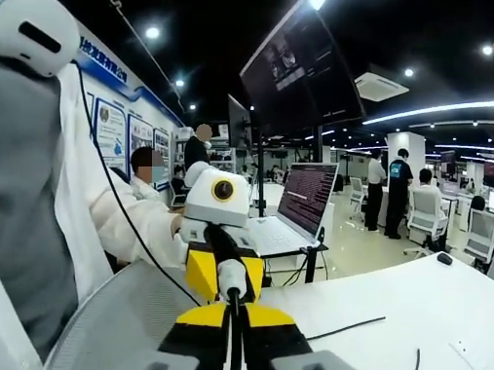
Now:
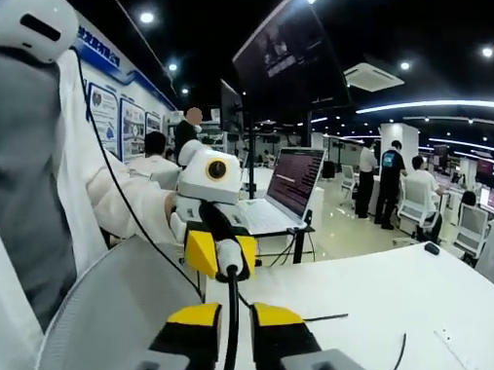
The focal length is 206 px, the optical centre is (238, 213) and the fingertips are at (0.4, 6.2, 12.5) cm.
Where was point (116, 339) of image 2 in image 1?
[122, 365]
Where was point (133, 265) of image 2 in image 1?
[139, 289]
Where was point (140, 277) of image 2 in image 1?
[148, 301]
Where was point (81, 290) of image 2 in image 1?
[85, 315]
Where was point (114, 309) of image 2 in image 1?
[120, 334]
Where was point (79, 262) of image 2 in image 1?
[81, 289]
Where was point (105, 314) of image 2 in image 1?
[111, 341]
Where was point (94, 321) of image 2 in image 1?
[98, 348]
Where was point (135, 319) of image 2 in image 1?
[141, 344]
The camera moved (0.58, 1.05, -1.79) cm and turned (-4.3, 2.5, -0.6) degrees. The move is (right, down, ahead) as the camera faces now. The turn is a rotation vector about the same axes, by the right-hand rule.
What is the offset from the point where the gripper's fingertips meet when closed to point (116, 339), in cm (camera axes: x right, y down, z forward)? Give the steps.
Same point in image 1: (122, 365)
Lens distortion: too large to triangulate
Estimated depth ≈ 20.4 cm
Right of the camera ≈ -16.6 cm
Down from the camera ≈ 17.2 cm
From the fingertips = (right, down, depth) - fingertips = (-16.6, 17.2, 20.4) - (0.4, 6.2, 12.5) = (-17.0, 11.0, 7.9) cm
Between the fingers? no
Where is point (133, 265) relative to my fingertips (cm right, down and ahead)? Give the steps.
Same point in image 1: (139, 289)
Lens distortion: too large to triangulate
Estimated depth ≈ 31.2 cm
Right of the camera ≈ -18.0 cm
Down from the camera ≈ 8.9 cm
From the fingertips = (right, down, depth) - fingertips = (-18.0, 8.9, 31.2) - (0.4, 6.2, 12.5) = (-18.4, 2.7, 18.7) cm
Between the fingers? no
